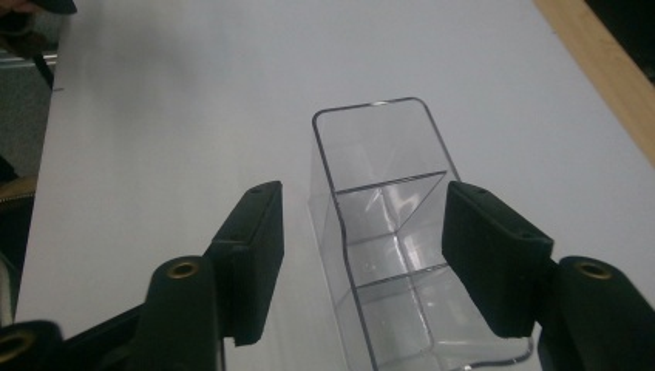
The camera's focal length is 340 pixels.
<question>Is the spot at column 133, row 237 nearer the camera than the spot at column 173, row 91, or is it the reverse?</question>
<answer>spot at column 133, row 237</answer>
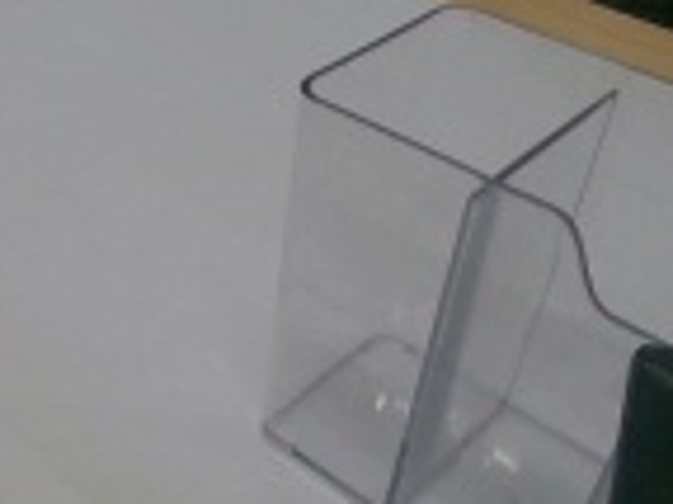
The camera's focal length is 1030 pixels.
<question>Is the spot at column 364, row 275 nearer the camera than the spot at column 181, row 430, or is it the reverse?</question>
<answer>spot at column 364, row 275</answer>
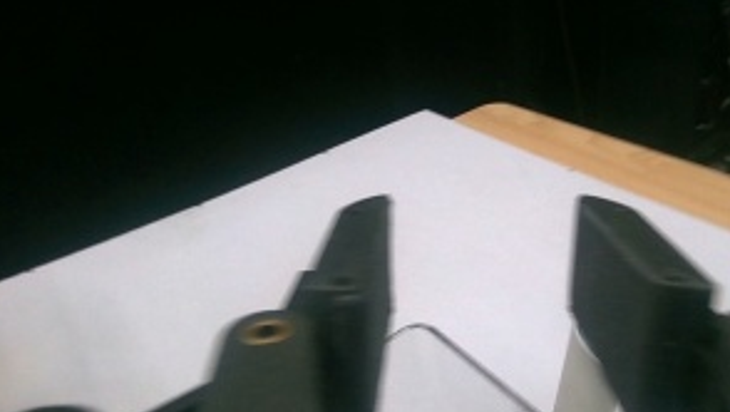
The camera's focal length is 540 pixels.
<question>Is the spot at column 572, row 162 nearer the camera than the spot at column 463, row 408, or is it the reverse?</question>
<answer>spot at column 463, row 408</answer>
